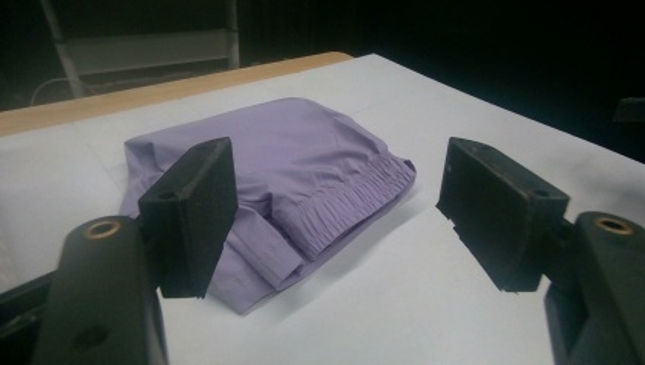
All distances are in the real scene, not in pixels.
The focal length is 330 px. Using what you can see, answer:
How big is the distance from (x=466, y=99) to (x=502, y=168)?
1.687ft

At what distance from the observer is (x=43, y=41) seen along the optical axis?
1.26m

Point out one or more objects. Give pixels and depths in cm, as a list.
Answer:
- garment (305, 175): 28.5 cm

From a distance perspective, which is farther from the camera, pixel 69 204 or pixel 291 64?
pixel 291 64

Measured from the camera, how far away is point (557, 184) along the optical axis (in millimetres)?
376

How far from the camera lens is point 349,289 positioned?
231mm

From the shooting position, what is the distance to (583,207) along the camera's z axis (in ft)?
1.14

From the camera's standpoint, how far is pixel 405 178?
0.29 metres

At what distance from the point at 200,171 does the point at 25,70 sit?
1.69 metres

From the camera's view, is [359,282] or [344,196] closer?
[359,282]

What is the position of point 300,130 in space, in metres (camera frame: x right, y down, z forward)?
(-0.023, -0.055, 0.346)

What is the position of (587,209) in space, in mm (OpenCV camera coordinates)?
(280, 28, 345)

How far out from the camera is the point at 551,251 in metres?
0.07

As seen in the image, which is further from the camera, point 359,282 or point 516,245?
point 359,282

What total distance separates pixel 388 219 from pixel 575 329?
0.763ft

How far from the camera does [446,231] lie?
0.29m

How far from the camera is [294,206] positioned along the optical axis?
23.8 centimetres

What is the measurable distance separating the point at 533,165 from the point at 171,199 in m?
0.44
